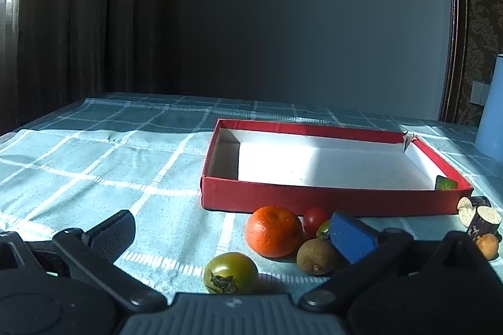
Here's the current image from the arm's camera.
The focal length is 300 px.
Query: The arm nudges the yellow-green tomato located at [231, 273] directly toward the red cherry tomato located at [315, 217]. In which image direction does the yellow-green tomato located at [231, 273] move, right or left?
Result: right
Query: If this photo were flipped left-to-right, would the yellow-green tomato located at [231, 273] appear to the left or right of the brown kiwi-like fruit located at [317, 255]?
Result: right
